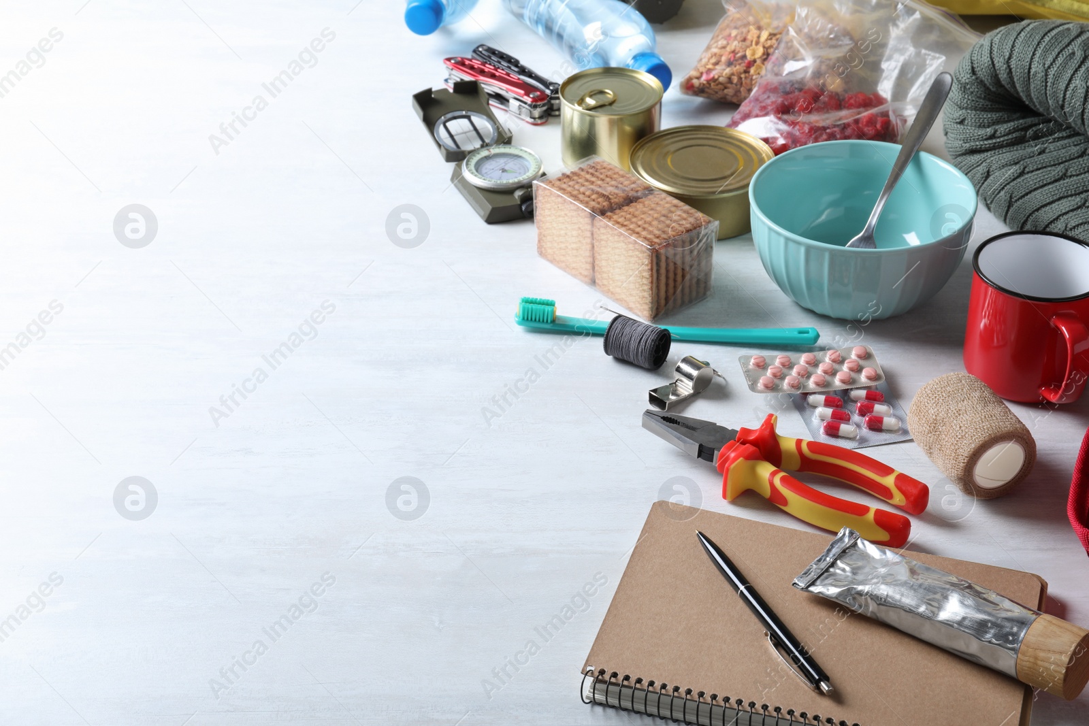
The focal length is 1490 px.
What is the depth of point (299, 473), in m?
0.847
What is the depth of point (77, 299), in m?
0.981
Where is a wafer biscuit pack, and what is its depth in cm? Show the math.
Location: (625, 237)
Edges: (533, 187), (710, 285)
Size in pixels = √((710 - 533)² + (285 - 187)²) = 202 px
True size ≈ 12.7 cm
Distance = focal length · true size / size in pixels = 1490 · 12.7 / 202 = 93.7 cm
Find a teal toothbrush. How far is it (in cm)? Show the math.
Location: (729, 337)
Edges: (514, 317), (817, 339)
Size in pixels = √((817 - 514)² + (339 - 317)²) = 304 px
True size ≈ 18.8 cm
Distance = focal length · true size / size in pixels = 1490 · 18.8 / 304 = 92.1 cm
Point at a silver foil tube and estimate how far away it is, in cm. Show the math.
Location: (920, 601)
Edges: (816, 560), (1021, 642)
Size in pixels = √((1021 - 816)² + (642 - 560)²) = 221 px
True size ≈ 10.8 cm
Distance = focal length · true size / size in pixels = 1490 · 10.8 / 221 = 72.8 cm
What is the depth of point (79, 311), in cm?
97.2
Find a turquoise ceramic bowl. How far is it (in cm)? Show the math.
Location: (841, 210)
Edges: (751, 217), (969, 236)
Size in pixels = √((969 - 751)² + (236 - 217)²) = 219 px
True size ≈ 13.7 cm
Distance = focal length · true size / size in pixels = 1490 · 13.7 / 219 = 93.2 cm
